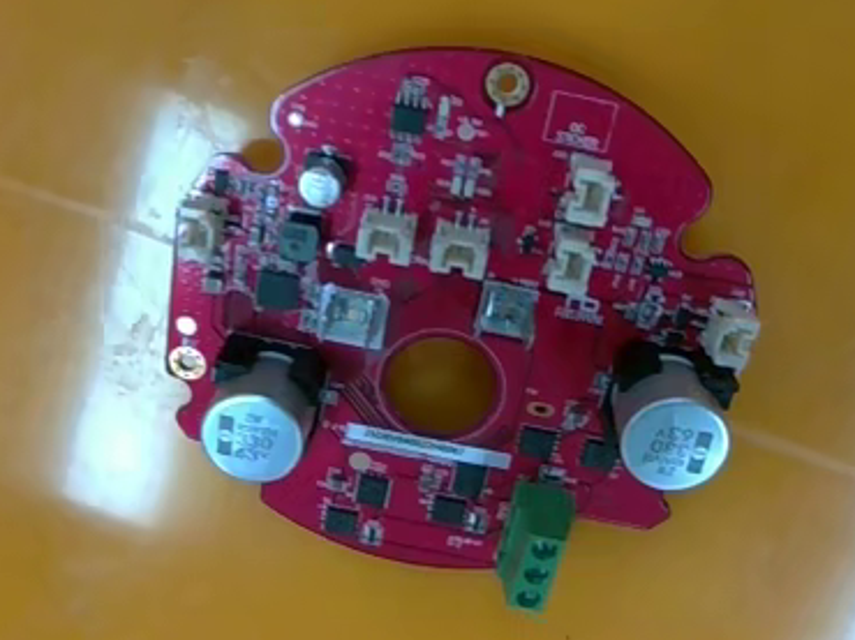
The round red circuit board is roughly 0.088 metres across.
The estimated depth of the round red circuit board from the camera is 0.144 metres.
